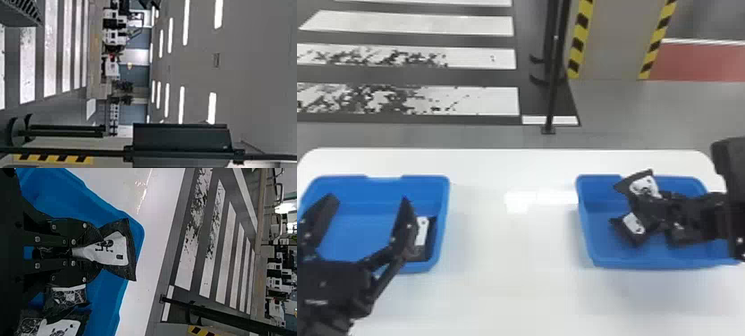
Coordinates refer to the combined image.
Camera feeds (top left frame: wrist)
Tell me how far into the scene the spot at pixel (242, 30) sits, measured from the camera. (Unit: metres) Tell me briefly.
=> 3.65 metres from the camera.
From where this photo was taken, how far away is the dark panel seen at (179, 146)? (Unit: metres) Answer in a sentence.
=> It's roughly 1.73 metres from the lens.
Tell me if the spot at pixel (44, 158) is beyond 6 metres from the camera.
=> No
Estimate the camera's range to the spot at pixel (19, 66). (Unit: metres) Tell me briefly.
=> About 2.44 metres from the camera.
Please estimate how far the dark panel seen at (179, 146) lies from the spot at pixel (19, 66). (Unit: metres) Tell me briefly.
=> Best guess: 1.82 metres.
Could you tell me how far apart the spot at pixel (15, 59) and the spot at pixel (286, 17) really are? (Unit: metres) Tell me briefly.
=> Roughly 2.79 metres.
